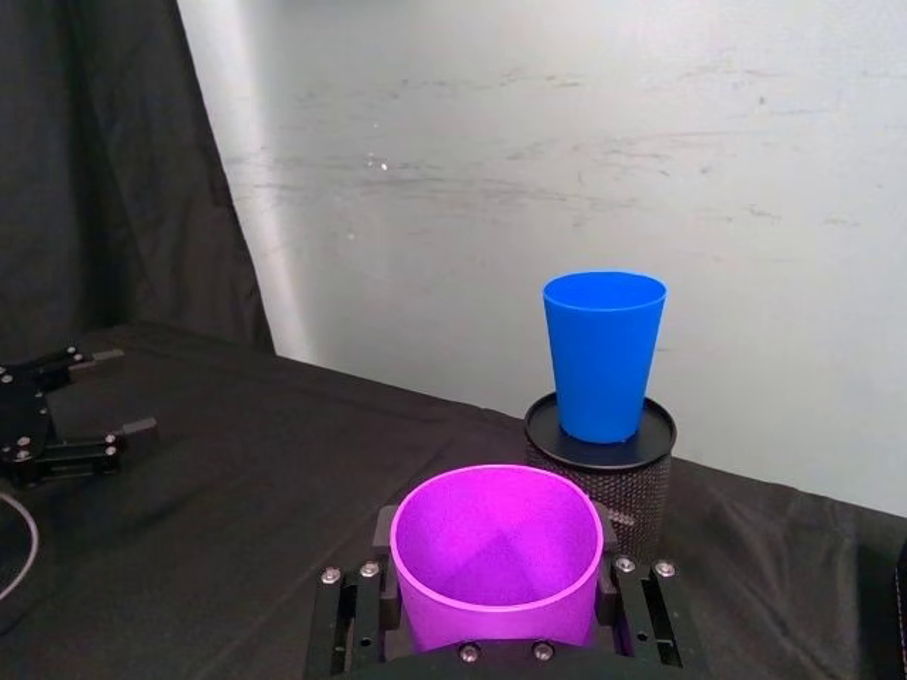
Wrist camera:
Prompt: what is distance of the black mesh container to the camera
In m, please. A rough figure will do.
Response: approx. 0.28 metres

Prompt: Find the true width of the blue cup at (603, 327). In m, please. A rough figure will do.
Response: approx. 0.05 metres

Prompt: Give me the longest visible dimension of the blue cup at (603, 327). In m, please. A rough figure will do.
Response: approx. 0.09 metres

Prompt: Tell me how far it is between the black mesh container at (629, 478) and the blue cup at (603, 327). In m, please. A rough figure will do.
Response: approx. 0.08 metres

